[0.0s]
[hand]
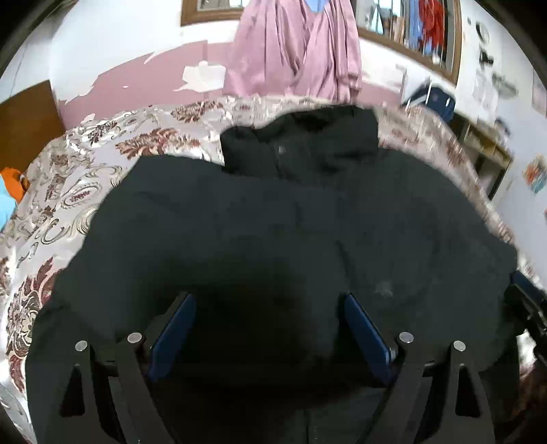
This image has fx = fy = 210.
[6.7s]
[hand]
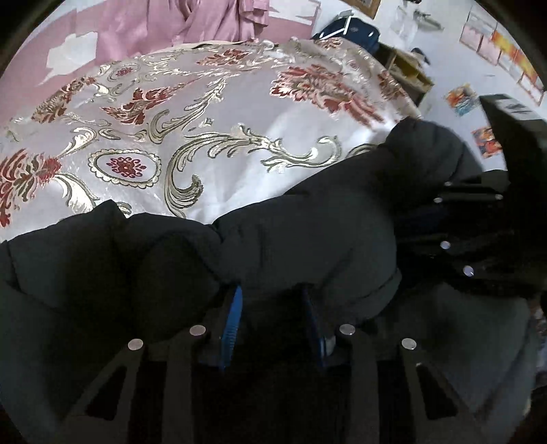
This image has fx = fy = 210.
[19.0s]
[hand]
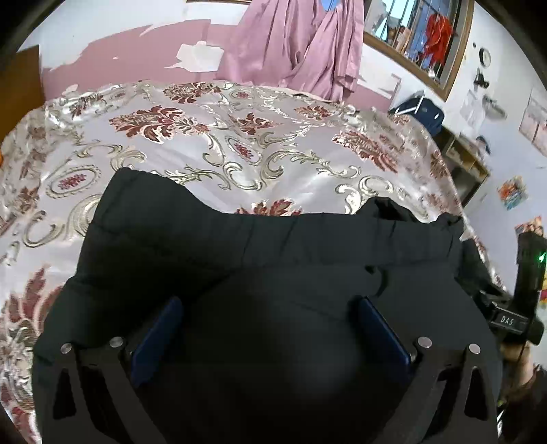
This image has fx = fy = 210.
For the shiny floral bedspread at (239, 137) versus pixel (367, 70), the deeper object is pixel (367, 70).
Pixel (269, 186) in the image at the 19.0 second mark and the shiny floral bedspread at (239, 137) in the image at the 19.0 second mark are 0.141 m apart.
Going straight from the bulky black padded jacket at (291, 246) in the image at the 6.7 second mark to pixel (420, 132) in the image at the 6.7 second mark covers 0.174 m.
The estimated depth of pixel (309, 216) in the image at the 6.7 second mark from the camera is 0.116 m.
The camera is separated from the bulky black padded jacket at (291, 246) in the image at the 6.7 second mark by 0.110 m.
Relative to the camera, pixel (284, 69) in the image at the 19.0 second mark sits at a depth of 0.740 m.
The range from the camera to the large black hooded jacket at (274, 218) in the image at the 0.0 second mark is 0.164 m.
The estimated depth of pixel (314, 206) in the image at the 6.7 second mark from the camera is 0.119 m.
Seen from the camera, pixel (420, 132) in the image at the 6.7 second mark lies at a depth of 0.145 m.
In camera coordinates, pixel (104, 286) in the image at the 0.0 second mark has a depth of 0.110 m.
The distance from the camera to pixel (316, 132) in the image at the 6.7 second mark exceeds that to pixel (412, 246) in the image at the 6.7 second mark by 0.056 m.
